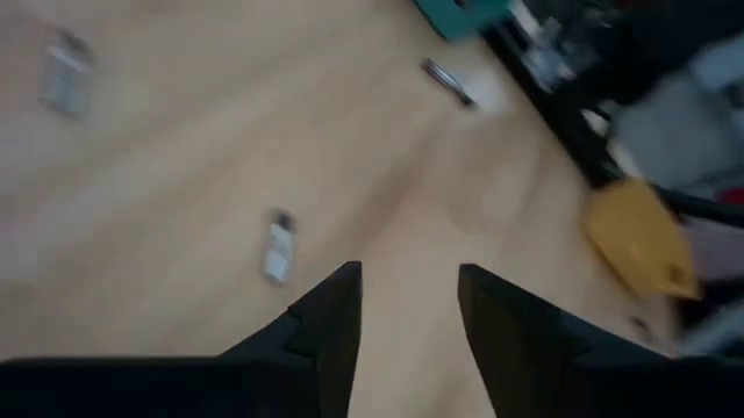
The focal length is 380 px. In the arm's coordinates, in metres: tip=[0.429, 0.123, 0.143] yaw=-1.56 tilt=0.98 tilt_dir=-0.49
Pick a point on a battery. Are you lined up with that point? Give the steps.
Battery: pixel (277, 246)
Spot straight below the gripper: (250, 337)
Offset right in the picture ~ 0.006 m
Offset up in the picture ~ 0.053 m
Picture right, in the arm's axes = (cos(yaw), sin(yaw)) = (cos(-1.56), sin(-1.56)) = (0.011, -1.000)
Picture up, in the arm's axes = (-sin(yaw), cos(yaw)) = (1.000, 0.011)
Move = offset right * picture right + offset up * picture up = 0.006 * (0.011, -1.000) + 0.053 * (1.000, 0.011) = (0.053, -0.005) m
Target = tip + move = (0.429, 0.123) + (0.053, -0.005) = (0.482, 0.118) m
Distance to move = sqrt(0.053**2 + (-0.005)**2) = 0.053 m
Lined up (within 0.02 m)? 0.053 >= 0.02, so no
